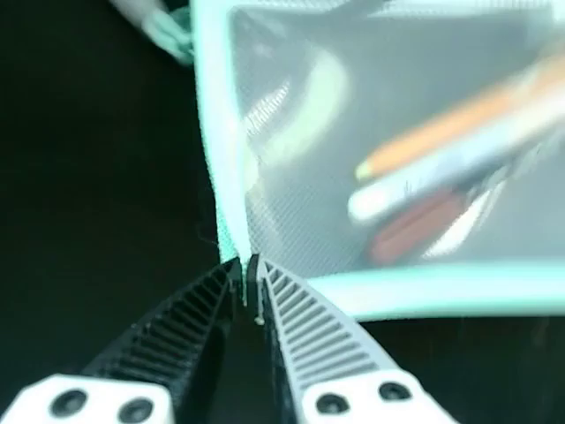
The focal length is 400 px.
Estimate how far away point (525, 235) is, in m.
0.19
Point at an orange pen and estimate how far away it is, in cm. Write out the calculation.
Pixel: (544, 77)
Edge pixels: (456, 108), (468, 132)
Size in pixels = √((468 − 456)² + (132 − 108)²) = 27 px
True size ≈ 1.3 cm
Depth = focal length × true size / size in pixels = 400 × 1.3 / 27 = 19.3 cm
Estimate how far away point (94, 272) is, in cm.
22.5
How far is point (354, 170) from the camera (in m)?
0.19
